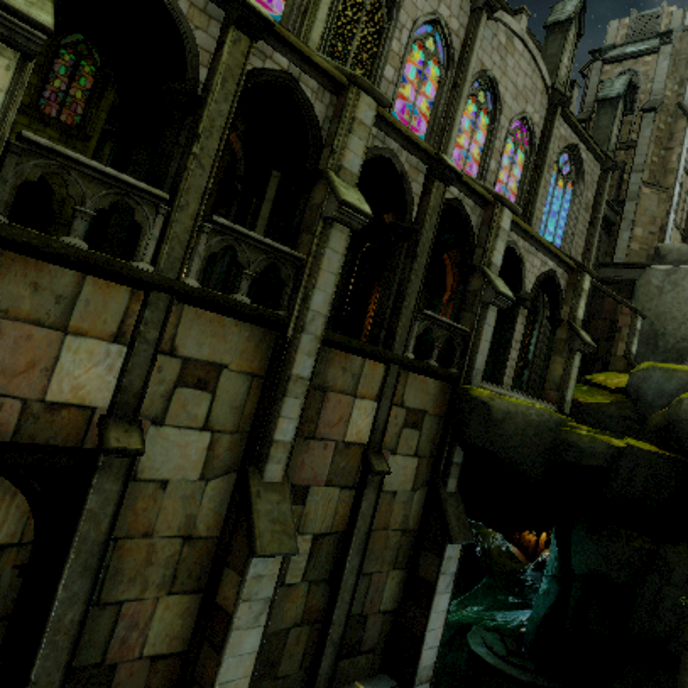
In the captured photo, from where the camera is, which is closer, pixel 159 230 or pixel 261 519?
pixel 159 230

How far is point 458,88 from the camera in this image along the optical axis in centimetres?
1809

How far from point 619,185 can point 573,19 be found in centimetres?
1016

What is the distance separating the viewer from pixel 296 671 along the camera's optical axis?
12.8m

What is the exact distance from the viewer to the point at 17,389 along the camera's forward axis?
8699 millimetres

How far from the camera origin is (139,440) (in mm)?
9529

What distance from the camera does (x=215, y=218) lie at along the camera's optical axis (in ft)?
32.9

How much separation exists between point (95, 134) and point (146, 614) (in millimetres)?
23147

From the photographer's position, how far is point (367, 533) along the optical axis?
13291 mm

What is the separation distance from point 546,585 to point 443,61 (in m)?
18.9

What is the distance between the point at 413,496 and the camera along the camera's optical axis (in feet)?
48.3

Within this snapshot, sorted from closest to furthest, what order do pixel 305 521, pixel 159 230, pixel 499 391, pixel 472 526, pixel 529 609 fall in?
1. pixel 159 230
2. pixel 305 521
3. pixel 499 391
4. pixel 529 609
5. pixel 472 526

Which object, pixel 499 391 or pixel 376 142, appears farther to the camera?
pixel 499 391

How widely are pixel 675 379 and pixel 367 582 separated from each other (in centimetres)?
1248

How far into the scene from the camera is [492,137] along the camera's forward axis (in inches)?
794

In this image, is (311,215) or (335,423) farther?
(335,423)

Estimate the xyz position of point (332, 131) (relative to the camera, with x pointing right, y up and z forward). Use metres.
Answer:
(-0.20, 4.66, 11.84)

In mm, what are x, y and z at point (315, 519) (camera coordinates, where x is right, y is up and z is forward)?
(-566, -3965, 12602)

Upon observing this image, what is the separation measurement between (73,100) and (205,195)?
73.0 feet

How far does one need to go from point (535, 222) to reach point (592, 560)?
43.6 ft

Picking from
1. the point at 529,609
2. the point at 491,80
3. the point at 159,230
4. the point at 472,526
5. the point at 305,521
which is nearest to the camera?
the point at 159,230

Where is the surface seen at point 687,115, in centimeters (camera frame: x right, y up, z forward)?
(1909, 1272, 2729)

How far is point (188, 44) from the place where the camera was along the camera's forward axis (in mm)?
9844
